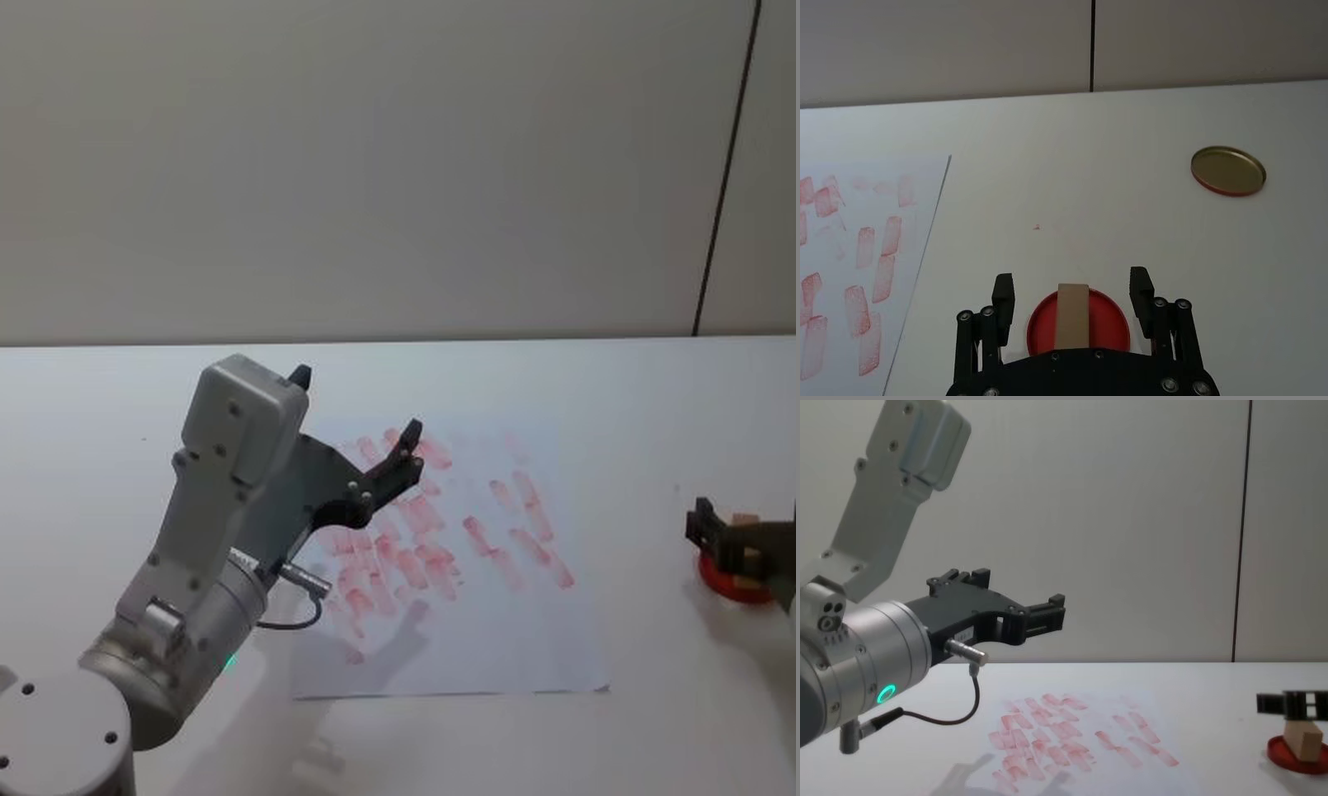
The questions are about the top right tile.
the gold round lid at (1228,171) camera range:
30.4cm.
pixel (1026,47) observed depth:
35.7cm.
viewer distance to pixel (1255,182):
29.6cm.
pixel (850,19) vs pixel (982,229) farther:
Pixel (850,19).
pixel (953,255) z distance from camera:
25.8cm.
pixel (1000,106) z-depth:
38.0cm.
